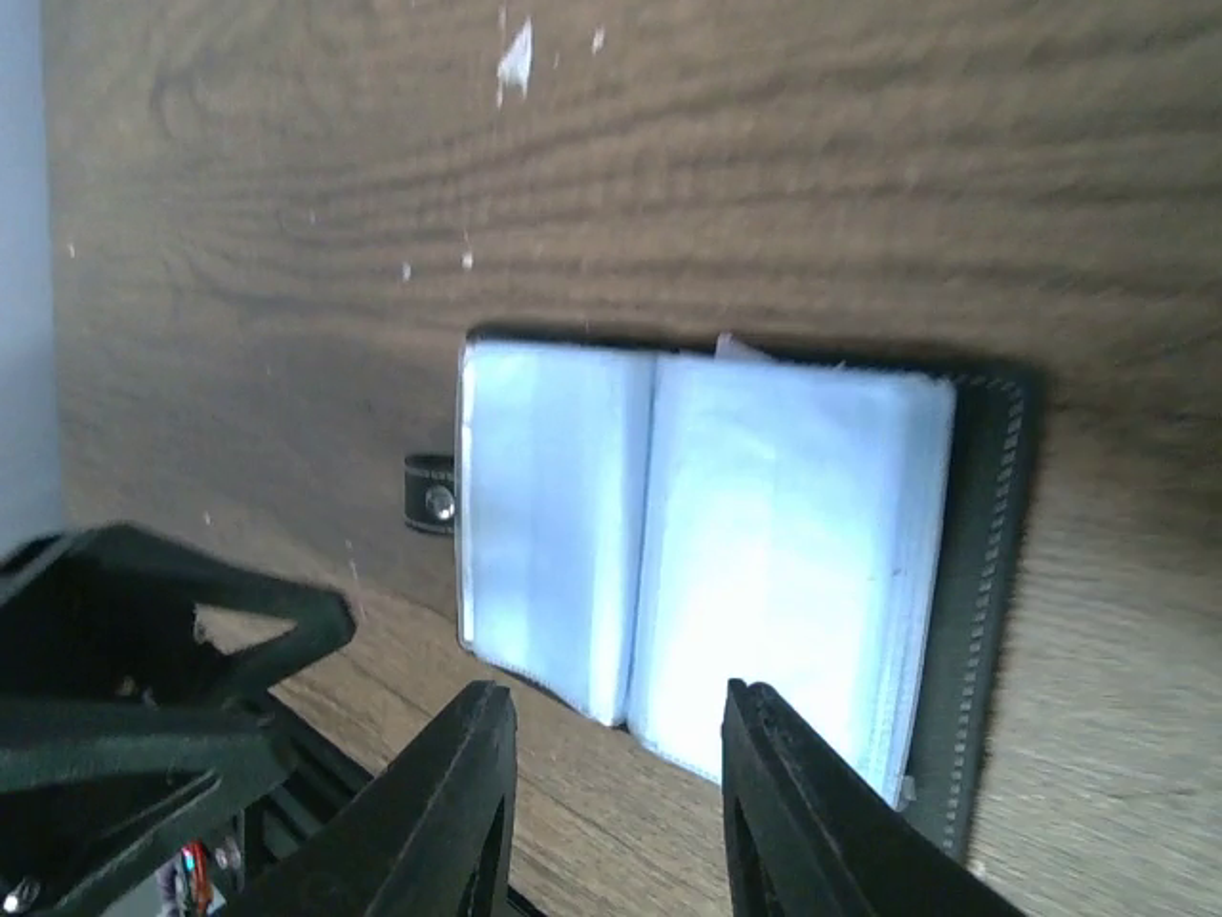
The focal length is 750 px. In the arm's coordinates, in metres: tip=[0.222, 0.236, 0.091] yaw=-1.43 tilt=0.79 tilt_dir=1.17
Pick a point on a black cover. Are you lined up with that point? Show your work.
Black cover: pixel (999, 396)
Going straight down, the gripper lands at: (845, 618)
Gap right in the image ≈ 0.025 m
Gap up in the image ≈ 0.043 m
Image right, in the arm's axes = (cos(yaw), sin(yaw)) = (cos(-1.43), sin(-1.43)) = (0.140, -0.990)
Image up, in the arm's axes = (-sin(yaw), cos(yaw)) = (0.990, 0.140)
Move = gap right × image right + gap up × image up = 0.025 × (0.140, -0.990) + 0.043 × (0.990, 0.140) = (0.046, -0.019) m
Goal = tip + move = (0.222, 0.236) + (0.046, -0.019) = (0.268, 0.217) m
Length of the move = √(0.046² + (-0.019)²) = 0.050 m
Lined up (within 0.02 m)? 0.050 ≥ 0.02, so no
